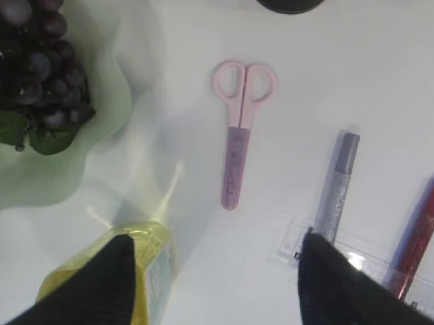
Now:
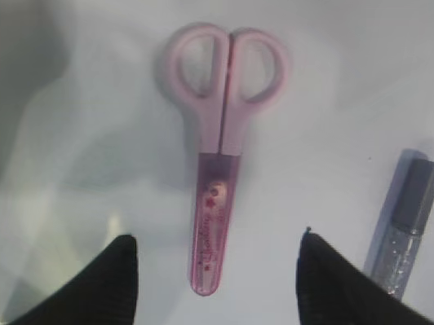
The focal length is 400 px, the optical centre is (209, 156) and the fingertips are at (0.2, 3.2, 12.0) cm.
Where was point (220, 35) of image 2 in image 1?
[240, 66]
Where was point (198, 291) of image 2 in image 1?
[226, 207]
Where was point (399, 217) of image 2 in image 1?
[339, 166]
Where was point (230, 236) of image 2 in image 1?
[244, 174]
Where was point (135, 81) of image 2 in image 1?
[195, 88]
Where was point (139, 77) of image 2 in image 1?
[198, 86]
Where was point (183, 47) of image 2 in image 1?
[221, 72]
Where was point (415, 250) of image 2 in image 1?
[348, 182]
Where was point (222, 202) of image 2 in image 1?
[240, 154]
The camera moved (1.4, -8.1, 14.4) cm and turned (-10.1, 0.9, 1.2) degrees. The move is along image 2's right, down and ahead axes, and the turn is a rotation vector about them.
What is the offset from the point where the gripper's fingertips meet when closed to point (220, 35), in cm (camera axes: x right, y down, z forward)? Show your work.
In image 1: (240, 66)
Lens distortion: small
With the camera's turn undone = (240, 66) rotated by (10.1, -0.9, -1.2) degrees = (233, -12)
Parallax in y = -12 - 35 = -47 px
Pixels from centre = -12 - 156 = -168 px
Depth = (focal length * move down - pixels from centre * move ahead) / parallax = (400 * (-8.1) - (-168) * 14.4) / (-47) = (-3240 - (-2419.2)) / (-47) = -820.8 / (-47) = 17.5 cm
Right of the camera = (x - centre x) * depth / focal length = (220 - 209) * 17.5 / 400 = 0.5 cm
Down from the camera = (y - centre y) * depth / focal length = (35 - 156) * 17.5 / 400 = -5.3 cm
From the fingertips = (right, down, depth) - fingertips = (0.5, -5.3, 17.5) - (0.2, 3.2, 12.0) = (0.3, -8.5, 5.5) cm
Is that point where the fingertips would close? no
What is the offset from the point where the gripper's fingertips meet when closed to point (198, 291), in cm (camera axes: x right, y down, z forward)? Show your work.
In image 1: (226, 207)
Lens distortion: small
With the camera's turn undone = (226, 207) rotated by (10.1, -0.9, -1.2) degrees = (220, 136)
Parallax in y = 136 - 291 = -155 px
Pixels from centre = 136 - 156 = -20 px
Depth = (focal length * move down - pixels from centre * move ahead) / parallax = (400 * (-8.1) - (-20) * 14.4) / (-155) = (-3240 - (-288)) / (-155) = -2952 / (-155) = 19.0 cm
Right of the camera = (x - centre x) * depth / focal length = (198 - 209) * 19.0 / 400 = -0.5 cm
Down from the camera = (y - centre y) * depth / focal length = (291 - 156) * 19.0 / 400 = 6.4 cm
From the fingertips = (right, down, depth) - fingertips = (-0.5, 6.4, 19.0) - (0.2, 3.2, 12.0) = (-0.7, 3.2, 7.0) cm
Is that point where the fingertips would close? no
